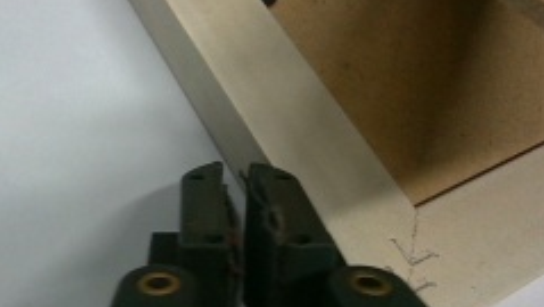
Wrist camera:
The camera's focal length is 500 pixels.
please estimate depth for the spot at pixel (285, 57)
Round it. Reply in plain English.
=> About 13 centimeters from the camera.
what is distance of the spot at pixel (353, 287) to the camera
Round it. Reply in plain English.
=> 7 centimeters or so.
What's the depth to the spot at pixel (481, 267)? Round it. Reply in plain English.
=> I'd estimate 12 centimeters.
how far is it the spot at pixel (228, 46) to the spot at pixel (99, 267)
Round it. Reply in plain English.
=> That's roughly 7 centimeters.
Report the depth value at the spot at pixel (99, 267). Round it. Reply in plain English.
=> Roughly 12 centimeters from the viewpoint.
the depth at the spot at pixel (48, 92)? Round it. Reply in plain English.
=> Depth: 14 centimeters.
